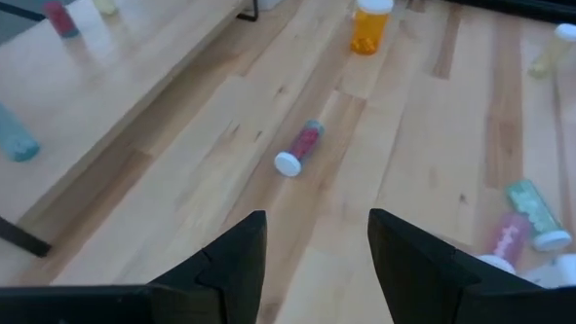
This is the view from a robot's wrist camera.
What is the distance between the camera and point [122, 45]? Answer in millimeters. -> Depth: 362 mm.
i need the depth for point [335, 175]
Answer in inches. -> About 12.5 in from the camera.
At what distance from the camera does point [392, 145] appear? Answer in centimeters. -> The camera is 34.3 cm from point [392, 145].
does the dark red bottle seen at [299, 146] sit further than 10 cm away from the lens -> yes
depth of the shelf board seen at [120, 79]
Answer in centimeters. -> Around 32.7 cm.
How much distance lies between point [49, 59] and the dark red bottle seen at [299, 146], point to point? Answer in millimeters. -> 290 mm or so.
